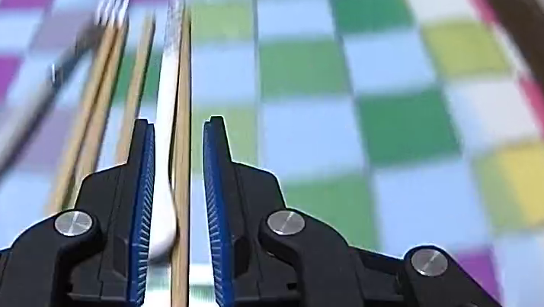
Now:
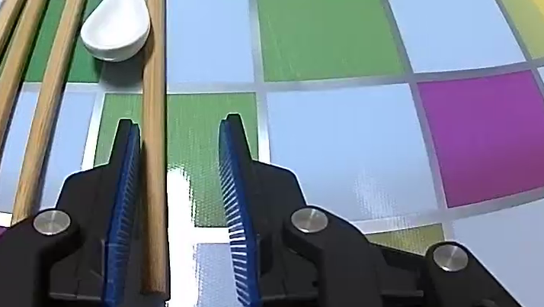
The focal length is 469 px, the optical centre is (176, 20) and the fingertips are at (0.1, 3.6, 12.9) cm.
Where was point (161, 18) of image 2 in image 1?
[185, 212]
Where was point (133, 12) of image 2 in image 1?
[164, 215]
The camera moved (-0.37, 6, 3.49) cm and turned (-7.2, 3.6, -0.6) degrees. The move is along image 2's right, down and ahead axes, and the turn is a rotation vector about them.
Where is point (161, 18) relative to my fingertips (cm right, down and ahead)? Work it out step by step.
In image 1: (185, 212)
Lens distortion: too large to triangulate
Depth ≈ 16.8 cm
Right of the camera = (x − centre x) × depth ÷ focal length = (161 − 176) × 16.8 ÷ 469 = -0.5 cm
Down from the camera = (y − centre y) × depth ÷ focal length = (18 − 20) × 16.8 ÷ 469 = -0.1 cm
From the fingertips = (right, down, depth) − fingertips = (-0.5, -0.1, 16.8) − (0.1, 3.6, 12.9) = (-0.6, -3.7, 3.9) cm
Would closing now pinch that exact spot? no
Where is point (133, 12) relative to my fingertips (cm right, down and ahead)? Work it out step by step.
In image 1: (164, 215)
Lens distortion: too large to triangulate
Depth ≈ 15.7 cm
Right of the camera = (x − centre x) × depth ÷ focal length = (133 − 176) × 15.7 ÷ 469 = -1.4 cm
Down from the camera = (y − centre y) × depth ÷ focal length = (12 − 20) × 15.7 ÷ 469 = -0.3 cm
From the fingertips = (right, down, depth) − fingertips = (-1.4, -0.3, 15.7) − (0.1, 3.6, 12.9) = (-1.5, -3.9, 2.8) cm
Would closing now pinch that exact spot? no
